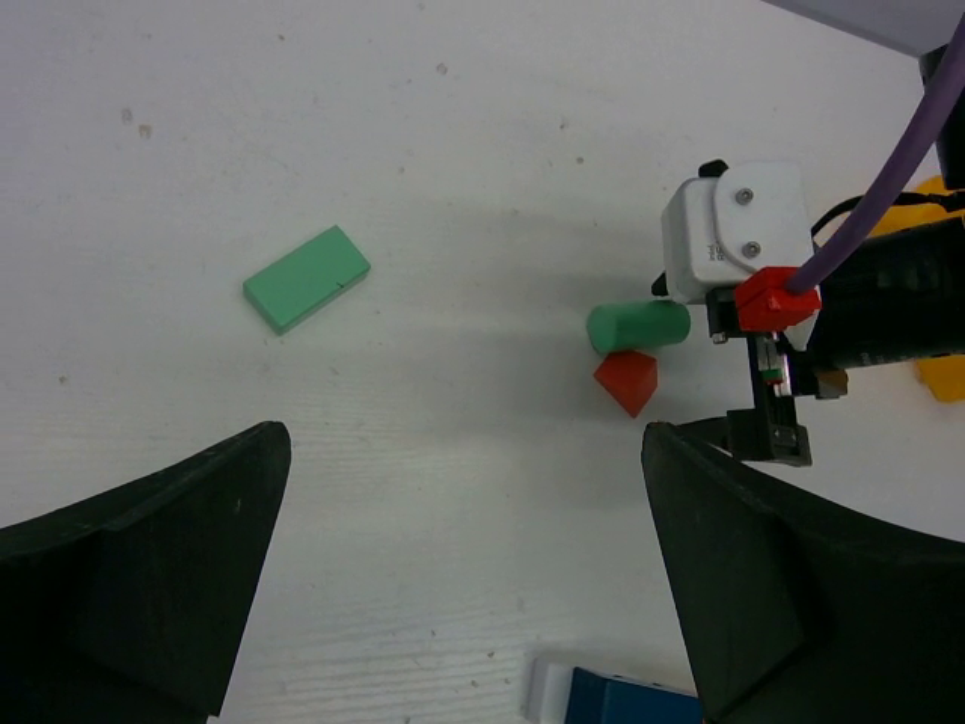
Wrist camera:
With pixel x growing to the right, is the gripper's x-coordinate larger or smaller than the red block at (628, 373)'s in the camera image?
a: smaller
b: larger
a
Is the gripper's horizontal pixel coordinate larger or smaller than the mint green block at (293, 287)'s, when x is measured from the right edge of the camera image?
a: smaller
b: larger
a
When the gripper slides sideways to push the green round block at (641, 325), which side of the gripper leads, right or left, from the camera's view?
a: right
b: left
a
If the green round block at (641, 325) were shoved straight toward the mint green block at (293, 287), which way would it slide in the camera's view, right or left?
a: left
b: right
a
